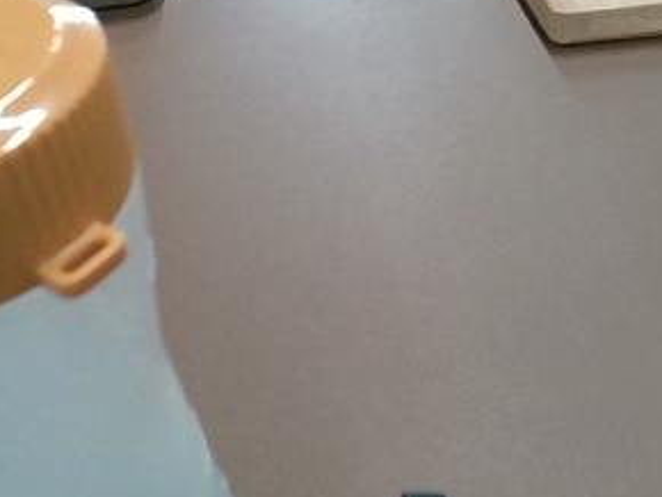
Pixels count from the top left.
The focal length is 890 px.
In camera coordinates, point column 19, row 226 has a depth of 3.7 inches.
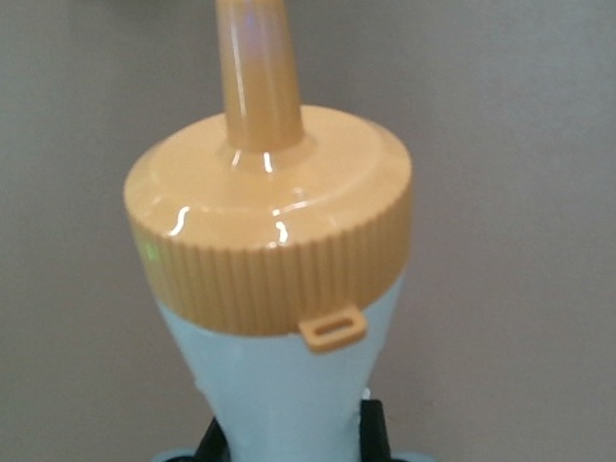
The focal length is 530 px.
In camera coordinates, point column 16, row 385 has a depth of 16.1 inches.
